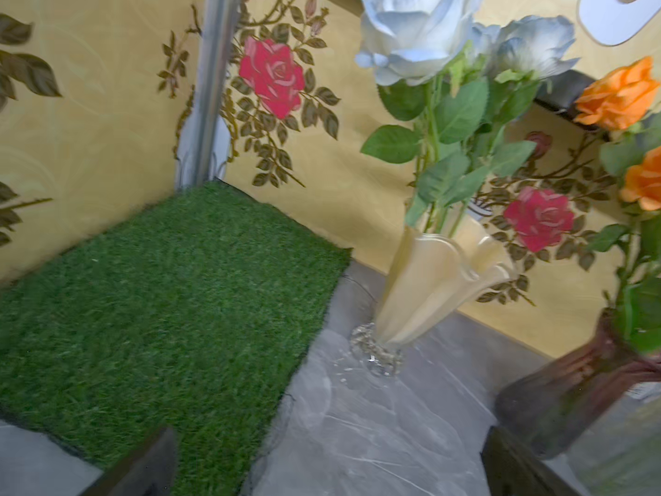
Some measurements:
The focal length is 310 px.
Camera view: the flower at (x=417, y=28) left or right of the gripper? Right for the flower at (x=417, y=28).
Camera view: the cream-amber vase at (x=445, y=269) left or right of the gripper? Right for the cream-amber vase at (x=445, y=269).
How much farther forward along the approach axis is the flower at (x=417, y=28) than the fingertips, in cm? 14.9 centimeters.
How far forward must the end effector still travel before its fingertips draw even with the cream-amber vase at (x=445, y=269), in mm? Estimated 240 millimeters.
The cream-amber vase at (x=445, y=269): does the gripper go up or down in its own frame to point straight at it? Move down.
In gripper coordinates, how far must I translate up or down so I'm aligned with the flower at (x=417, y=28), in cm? It's 12.0 centimeters up in the gripper's frame.
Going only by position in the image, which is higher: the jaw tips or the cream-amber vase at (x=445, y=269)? The cream-amber vase at (x=445, y=269) is higher in the image.
